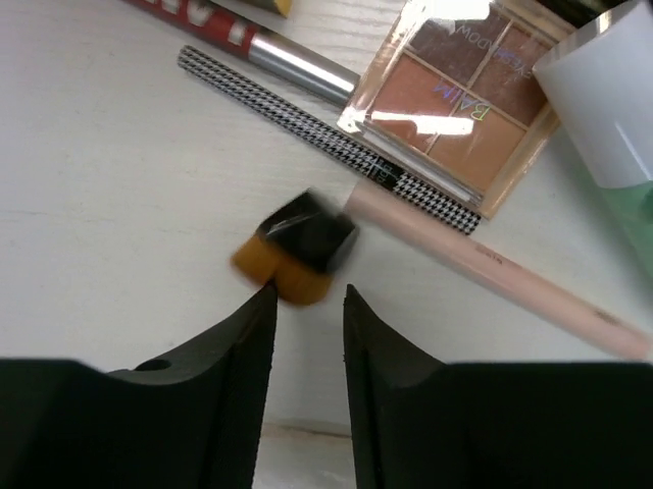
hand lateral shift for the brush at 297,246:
4mm to the left
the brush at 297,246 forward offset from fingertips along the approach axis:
9mm
